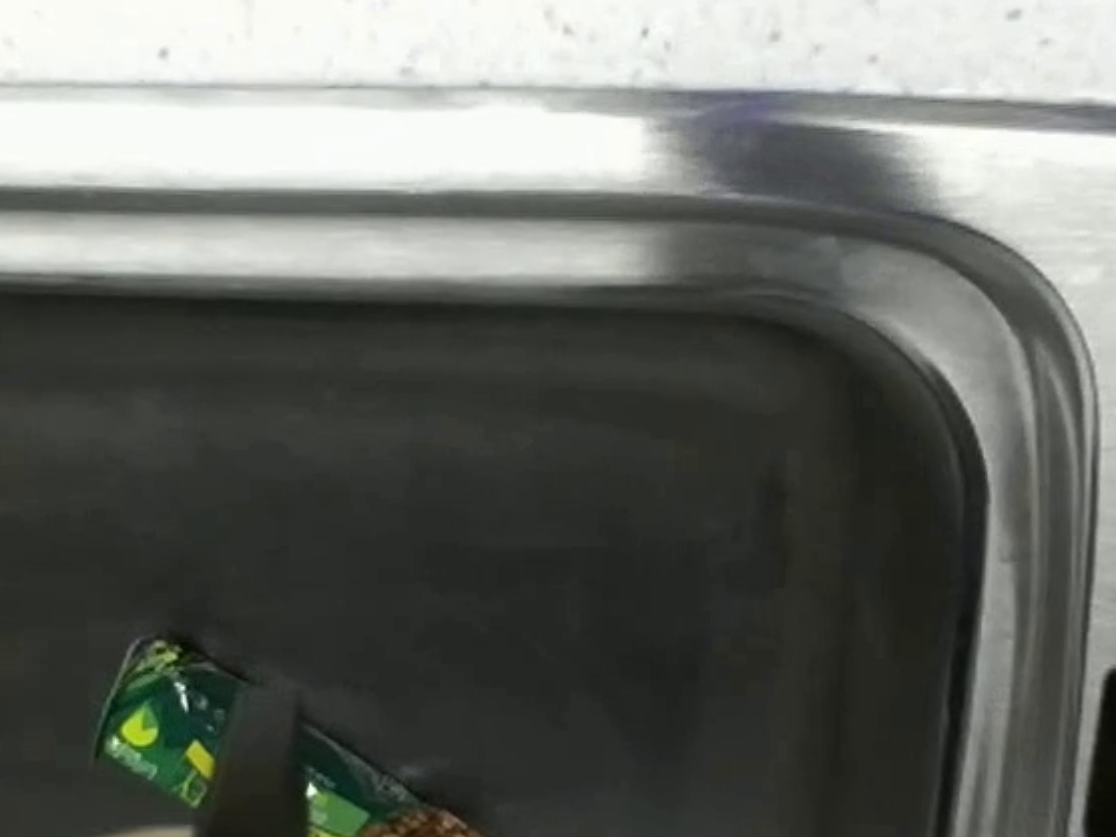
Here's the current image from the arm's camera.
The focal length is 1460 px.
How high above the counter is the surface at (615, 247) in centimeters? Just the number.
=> 0.0
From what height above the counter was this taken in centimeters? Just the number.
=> 31.2
